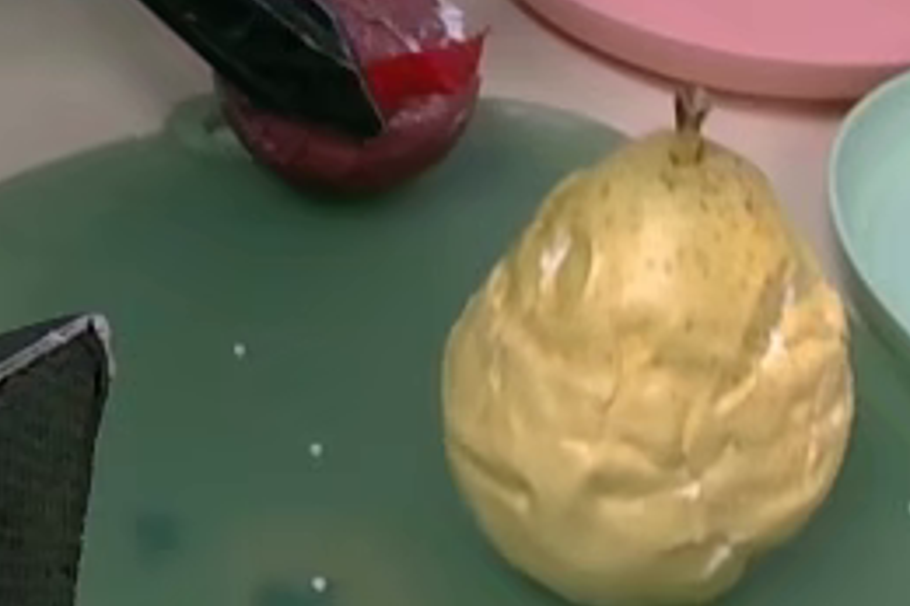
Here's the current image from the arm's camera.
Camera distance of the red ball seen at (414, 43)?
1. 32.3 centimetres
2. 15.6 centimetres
1.
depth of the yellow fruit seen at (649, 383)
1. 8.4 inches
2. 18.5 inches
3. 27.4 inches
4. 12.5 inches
1.
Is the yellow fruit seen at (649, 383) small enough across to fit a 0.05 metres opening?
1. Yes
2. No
2.
